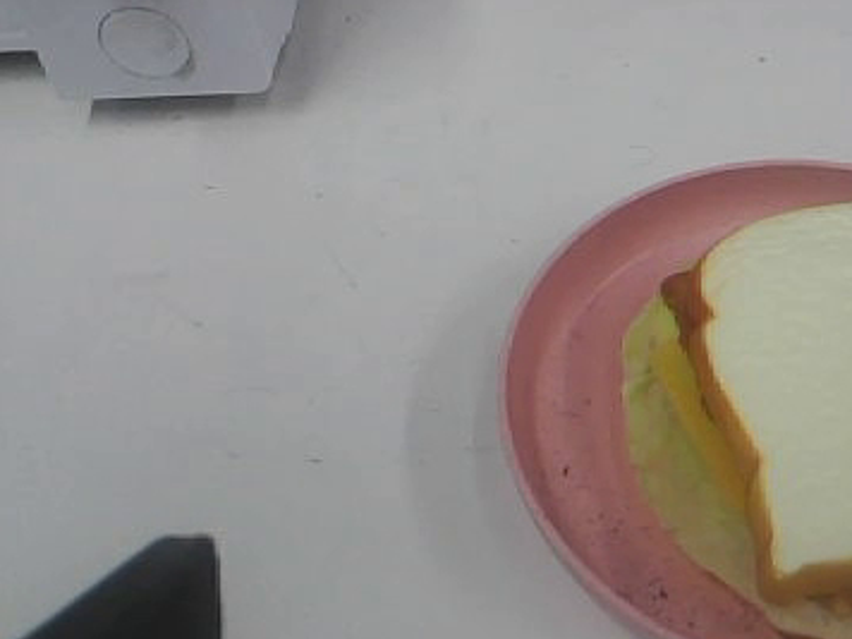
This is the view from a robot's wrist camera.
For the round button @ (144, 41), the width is 3.7 cm.
